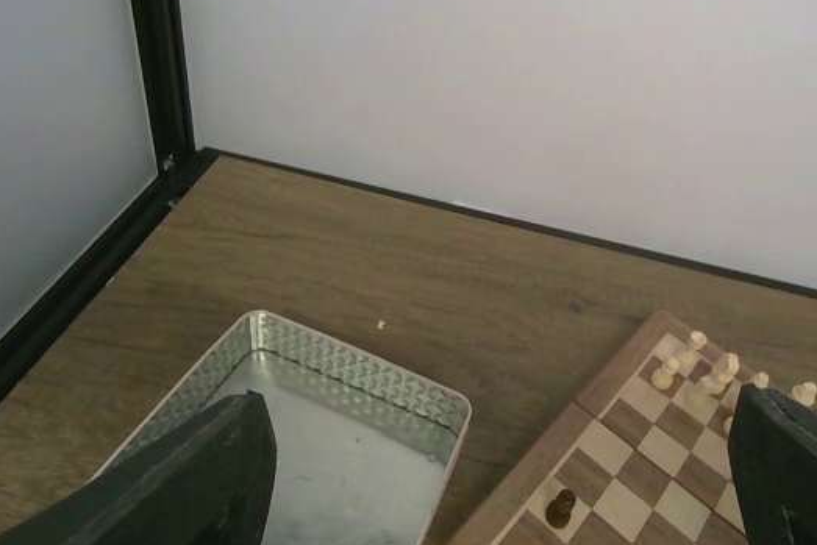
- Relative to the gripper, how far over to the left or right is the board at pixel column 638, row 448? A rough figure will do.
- 4 inches right
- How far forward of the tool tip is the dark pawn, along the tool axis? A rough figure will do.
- 7 inches
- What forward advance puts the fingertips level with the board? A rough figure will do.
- 10 inches
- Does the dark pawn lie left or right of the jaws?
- right
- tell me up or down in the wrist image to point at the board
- down
